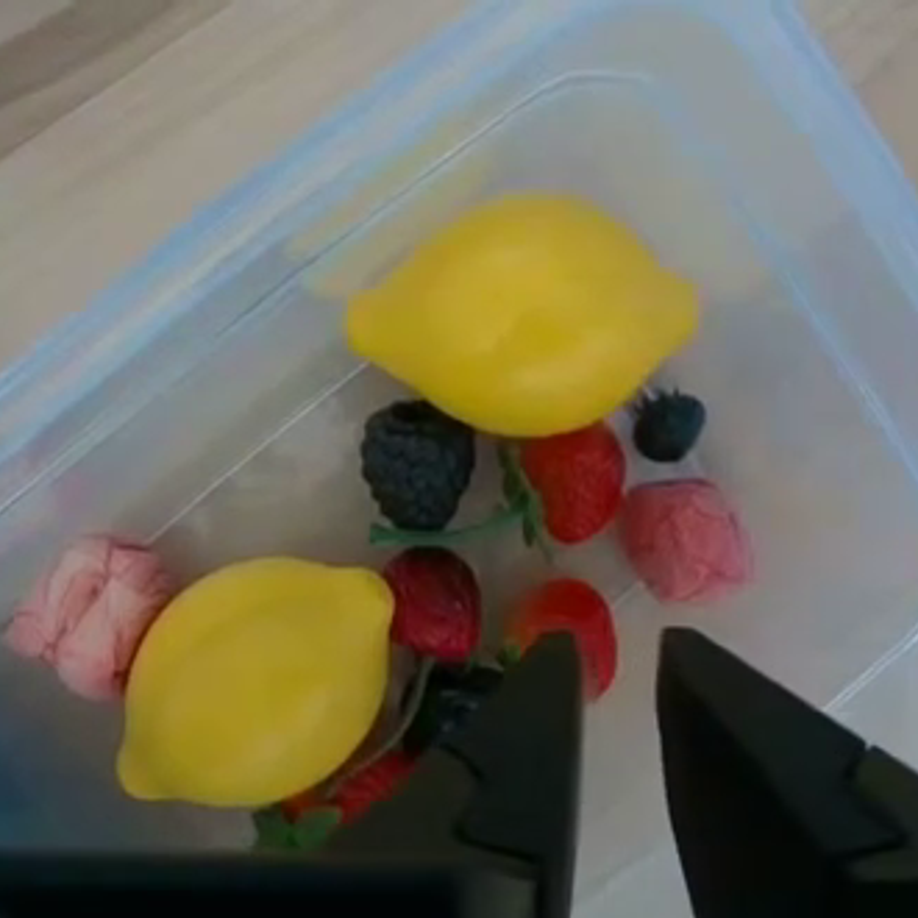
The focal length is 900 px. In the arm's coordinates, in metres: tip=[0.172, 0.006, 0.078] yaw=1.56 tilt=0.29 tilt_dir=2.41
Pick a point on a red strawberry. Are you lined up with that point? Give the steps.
Red strawberry: pixel (563, 607)
Spot straight below the gripper: (483, 545)
Error right in the image ≈ 0.016 m
Error up in the image ≈ -0.013 m
Image right, in the arm's axes = (cos(yaw), sin(yaw)) = (cos(1.56), sin(1.56)) = (0.011, 1.000)
Image up, in the arm's axes = (-sin(yaw), cos(yaw)) = (-1.000, 0.011)
Move = error right × image right + error up × image up = 0.016 × (0.011, 1.000) + (-0.013) × (-1.000, 0.011) = (0.013, 0.016) m
Target = tip + move = (0.172, 0.006) + (0.013, 0.016) = (0.185, 0.022) m
Length of the move = √(0.013² + 0.016²) = 0.021 m
Lined up (within 0.02 m)? 0.021 ≥ 0.02, so no
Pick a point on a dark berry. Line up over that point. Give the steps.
Dark berry: pixel (421, 449)
Spot straight below the gripper: (483, 545)
Error right in the image ≈ -0.014 m
Error up in the image ≈ 0.022 m
Image right, in the arm's axes = (cos(yaw), sin(yaw)) = (cos(1.56), sin(1.56)) = (0.011, 1.000)
Image up, in the arm's axes = (-sin(yaw), cos(yaw)) = (-1.000, 0.011)
Move = error right × image right + error up × image up = -0.014 × (0.011, 1.000) + 0.022 × (-1.000, 0.011) = (-0.022, -0.014) m
Target = tip + move = (0.172, 0.006) + (-0.022, -0.014) = (0.150, -0.008) m
Length of the move = √((-0.022)² + (-0.014)²) = 0.026 m
Lined up already (within 0.02 m)? 0.026 ≥ 0.02, so no
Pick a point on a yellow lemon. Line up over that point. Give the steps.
Yellow lemon: pixel (260, 663)
Spot straight below the gripper: (483, 545)
Error right in the image ≈ -0.045 m
Error up in the image ≈ -0.014 m
Image right, in the arm's axes = (cos(yaw), sin(yaw)) = (cos(1.56), sin(1.56)) = (0.011, 1.000)
Image up, in the arm's axes = (-sin(yaw), cos(yaw)) = (-1.000, 0.011)
Move = error right × image right + error up × image up = -0.045 × (0.011, 1.000) + (-0.014) × (-1.000, 0.011) = (0.014, -0.045) m
Target = tip + move = (0.172, 0.006) + (0.014, -0.045) = (0.186, -0.039) m
Length of the move = √(0.014² + (-0.045)²) = 0.047 m
Lined up already (within 0.02 m)? 0.047 ≥ 0.02, so no
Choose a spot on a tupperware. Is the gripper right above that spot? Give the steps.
Tupperware: pixel (643, 123)
Spot straight below the gripper: (483, 545)
Error right in the image ≈ 0.036 m
Error up in the image ≈ 0.089 m
Image right, in the arm's axes = (cos(yaw), sin(yaw)) = (cos(1.56), sin(1.56)) = (0.011, 1.000)
Image up, in the arm's axes = (-sin(yaw), cos(yaw)) = (-1.000, 0.011)
Move = error right × image right + error up × image up = 0.036 × (0.011, 1.000) + 0.089 × (-1.000, 0.011) = (-0.089, 0.037) m
Target = tip + move = (0.172, 0.006) + (-0.089, 0.037) = (0.083, 0.043) m
Length of the move = √((-0.089)² + 0.037²) = 0.096 m
Lined up (within 0.02 m)? 0.096 ≥ 0.02, so no
